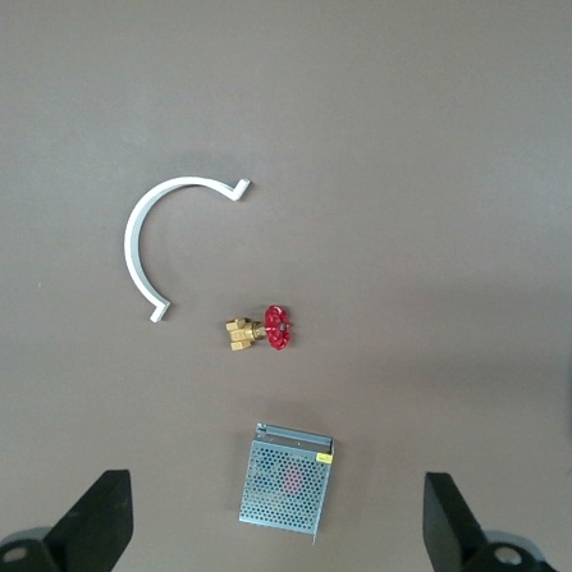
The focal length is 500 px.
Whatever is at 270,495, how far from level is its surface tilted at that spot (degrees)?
approx. 5 deg
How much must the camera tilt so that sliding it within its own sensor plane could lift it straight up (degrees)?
approx. 82 deg
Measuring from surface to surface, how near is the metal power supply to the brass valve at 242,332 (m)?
approx. 0.10 m
